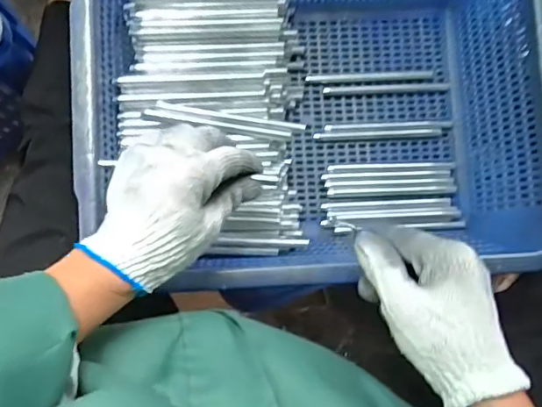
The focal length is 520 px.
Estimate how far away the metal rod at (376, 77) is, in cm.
61.5
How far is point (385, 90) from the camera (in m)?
0.613
